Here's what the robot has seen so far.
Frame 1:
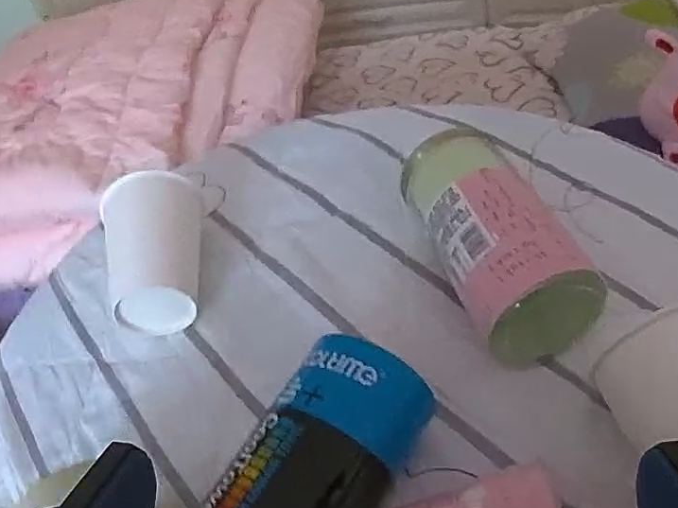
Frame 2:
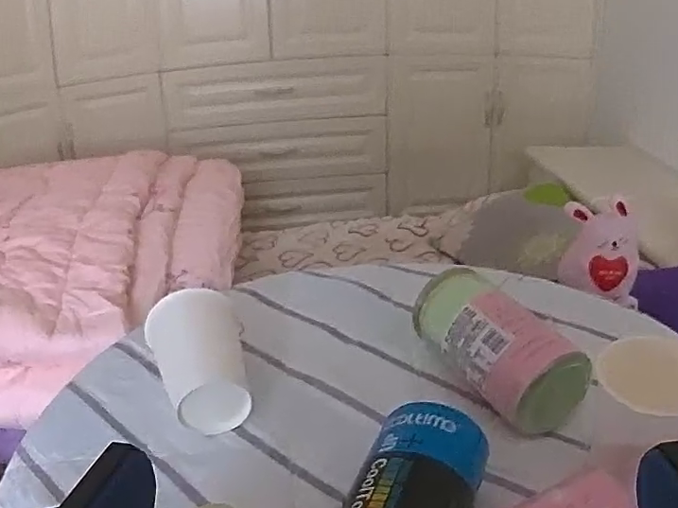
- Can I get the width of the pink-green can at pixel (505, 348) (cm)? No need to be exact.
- 7 centimeters
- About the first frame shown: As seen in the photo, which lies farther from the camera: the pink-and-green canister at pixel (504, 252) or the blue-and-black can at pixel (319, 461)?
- the pink-and-green canister
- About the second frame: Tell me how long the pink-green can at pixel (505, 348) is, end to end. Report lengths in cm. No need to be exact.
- 14 centimeters
